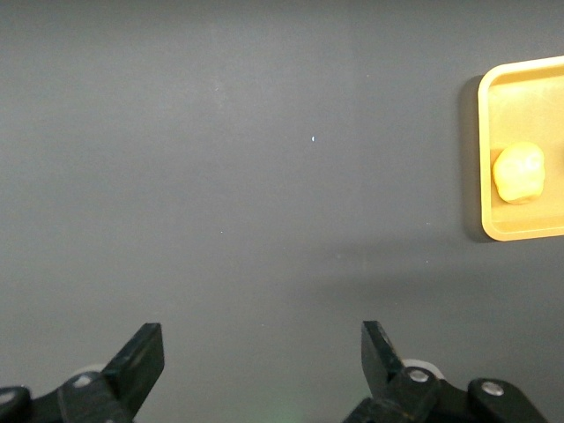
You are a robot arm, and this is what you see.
farther one between pixel column 516, row 381 and pixel column 530, row 100: pixel column 516, row 381
point-to-point distance pixel column 79, row 242–pixel column 530, row 100 (cm): 78
pixel column 40, row 119 camera depth (cm): 57
pixel column 159, row 330 camera range (cm): 15
distance camera to pixel column 79, row 242 (cm): 60
pixel column 366, row 159 depth value (cm): 55
pixel column 504, row 365 depth value (cm): 59
